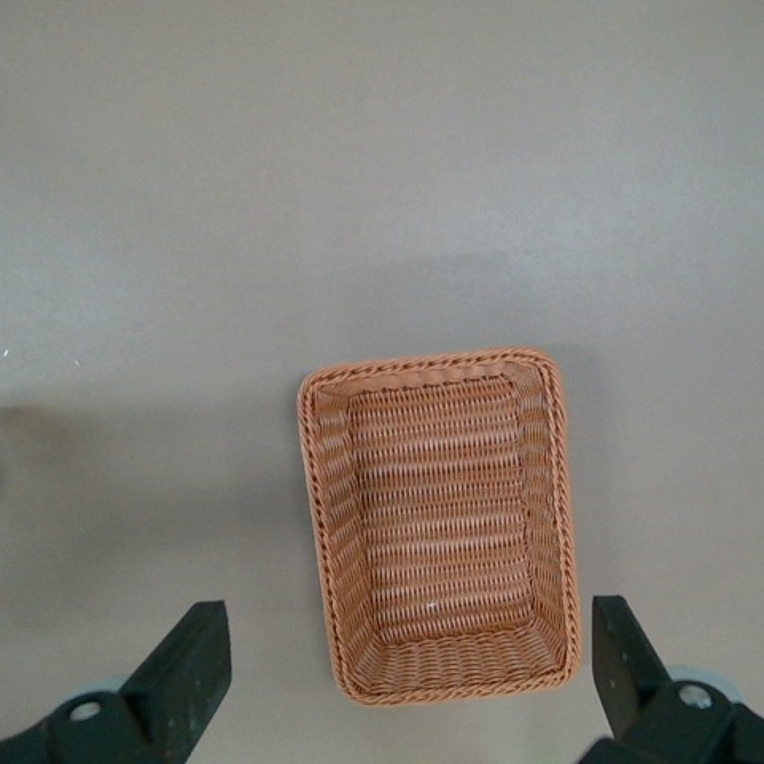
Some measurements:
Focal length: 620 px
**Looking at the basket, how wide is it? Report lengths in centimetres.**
about 24.4 cm

